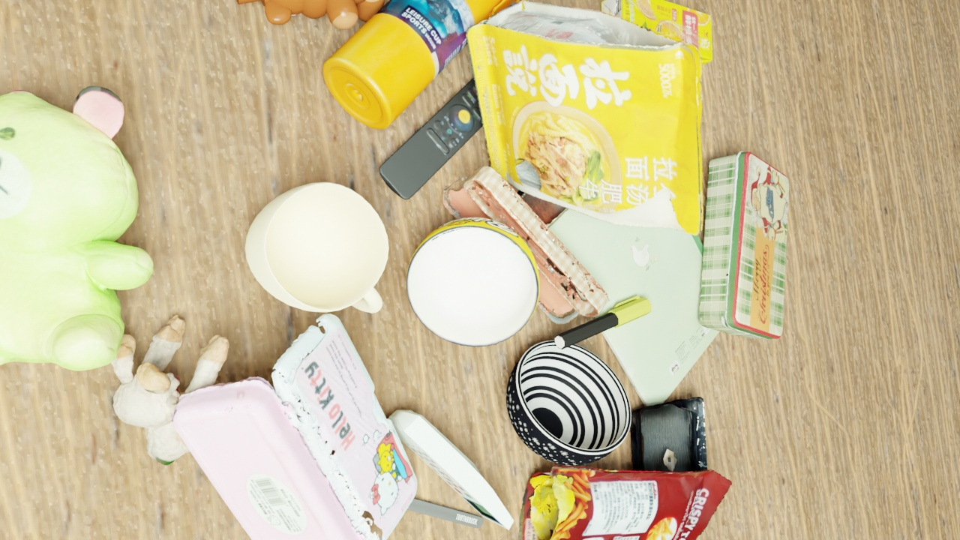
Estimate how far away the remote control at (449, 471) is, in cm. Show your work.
Edges: (393, 411), (513, 522)
Real span across the line of sight ≈ 14.7 cm
Span in pixels = √((513 − 393)² + (522 − 411)²) = 163 px
Focal length ≈ 690 px
Distance = focal length × real span / span in pixels = 690 × 14.7 / 163 = 62.2 cm
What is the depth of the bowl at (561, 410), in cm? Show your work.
Edges: (506, 402), (629, 403)
Real span across the line of sight ≈ 11.8 cm
Span in pixels = √((629 − 506)² + (403 − 402)²) = 123 px
Distance = focal length × real span / span in pixels = 690 × 11.8 / 123 = 66.2 cm
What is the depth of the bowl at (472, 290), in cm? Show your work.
Edges: (406, 283), (539, 283)
Real span across the line of sight ≈ 12.1 cm
Span in pixels = 539 − 406 = 133 px
Distance = focal length × real span / span in pixels = 690 × 12.1 / 133 = 62.8 cm
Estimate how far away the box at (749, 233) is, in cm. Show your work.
Edges: (751, 152), (739, 335)
Real span across the line of sight ≈ 21.4 cm
Span in pixels = √((751 − 739)² + (335 − 152)²) = 183 px
Distance = focal length × real span / span in pixels = 690 × 21.4 / 183 = 80.7 cm
